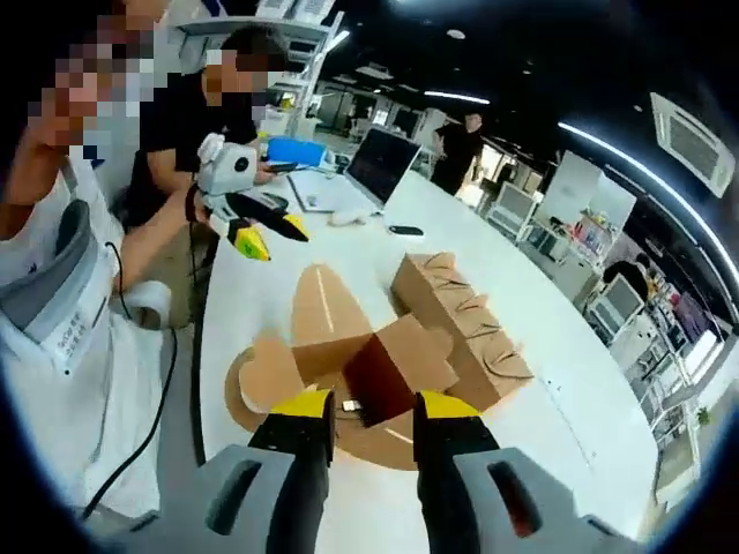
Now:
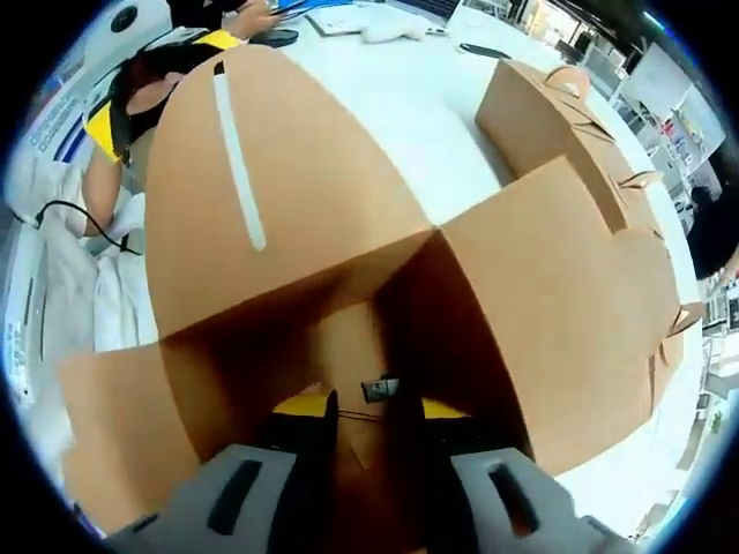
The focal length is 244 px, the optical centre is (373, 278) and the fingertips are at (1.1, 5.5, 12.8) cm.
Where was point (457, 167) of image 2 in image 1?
[379, 314]
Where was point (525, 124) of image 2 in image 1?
[413, 289]
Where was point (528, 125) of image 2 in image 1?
[414, 290]
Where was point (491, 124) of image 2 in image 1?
[398, 290]
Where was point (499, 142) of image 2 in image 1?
[401, 299]
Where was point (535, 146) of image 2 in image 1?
[417, 300]
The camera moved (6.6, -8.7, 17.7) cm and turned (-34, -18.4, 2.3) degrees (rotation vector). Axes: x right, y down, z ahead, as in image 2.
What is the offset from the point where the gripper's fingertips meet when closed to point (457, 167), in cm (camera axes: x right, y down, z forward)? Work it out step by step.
Same point in image 1: (379, 314)
Lens distortion: too large to triangulate
Estimated depth ≈ 17.4 cm
Right of the camera ≈ 6.8 cm
Down from the camera ≈ -8.9 cm
From the fingertips = (right, down, depth) − fingertips = (6.8, -8.9, 17.4) − (1.1, 5.5, 12.8) = (5.7, -14.4, 4.6) cm
Would closing now pinch that exact spot? no
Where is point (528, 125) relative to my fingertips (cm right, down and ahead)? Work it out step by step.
Same point in image 1: (414, 290)
Lens distortion: too large to triangulate
Estimated depth ≈ 13.4 cm
Right of the camera ≈ 12.1 cm
Down from the camera ≈ -12.0 cm
From the fingertips = (right, down, depth) − fingertips = (12.1, -12.0, 13.4) − (1.1, 5.5, 12.8) = (11.0, -17.5, 0.6) cm
Would closing now pinch that exact spot? no
